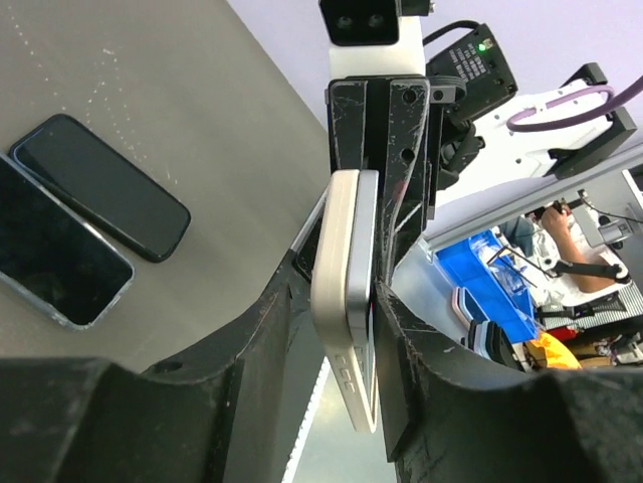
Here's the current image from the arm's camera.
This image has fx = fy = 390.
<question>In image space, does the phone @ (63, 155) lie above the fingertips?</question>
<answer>yes</answer>
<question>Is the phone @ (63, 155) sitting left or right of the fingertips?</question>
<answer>left</answer>
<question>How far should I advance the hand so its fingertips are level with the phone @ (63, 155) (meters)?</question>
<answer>~0.190 m</answer>
